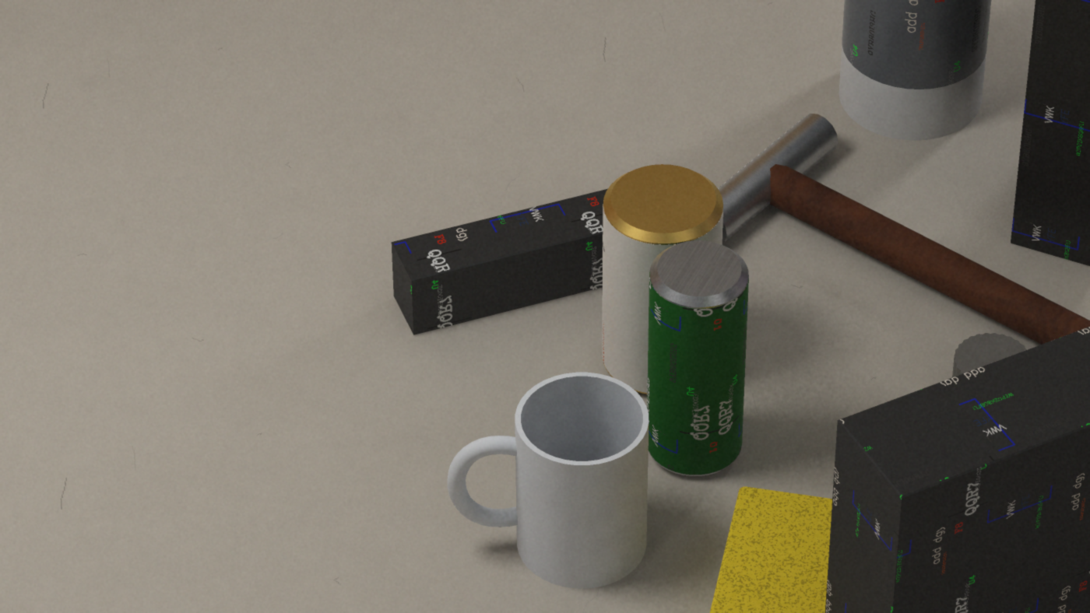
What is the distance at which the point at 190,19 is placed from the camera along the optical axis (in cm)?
240.2

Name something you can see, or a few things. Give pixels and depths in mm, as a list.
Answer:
- hammer (880, 233): 2212 mm
- box (500, 263): 2171 mm

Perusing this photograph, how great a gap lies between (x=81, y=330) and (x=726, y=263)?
15.74 inches

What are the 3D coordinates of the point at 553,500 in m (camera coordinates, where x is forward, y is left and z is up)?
(1.996, -0.004, -0.102)

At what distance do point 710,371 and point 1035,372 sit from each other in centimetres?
23.9

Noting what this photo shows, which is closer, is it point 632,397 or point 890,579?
point 890,579

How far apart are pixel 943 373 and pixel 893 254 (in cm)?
8.7

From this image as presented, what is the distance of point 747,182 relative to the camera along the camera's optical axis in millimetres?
2242

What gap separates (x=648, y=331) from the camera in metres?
2.051

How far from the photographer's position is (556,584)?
2.038m

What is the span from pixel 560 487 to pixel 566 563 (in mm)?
57

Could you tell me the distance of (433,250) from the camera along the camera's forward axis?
7.130 ft

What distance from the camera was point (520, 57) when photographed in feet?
7.784

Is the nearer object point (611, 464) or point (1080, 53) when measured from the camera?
point (611, 464)

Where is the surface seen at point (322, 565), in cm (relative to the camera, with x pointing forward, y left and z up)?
(205.0, 12.0, -14.0)

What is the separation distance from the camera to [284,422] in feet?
6.993

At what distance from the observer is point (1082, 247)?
2.217 meters

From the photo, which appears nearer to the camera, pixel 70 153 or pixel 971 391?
pixel 971 391
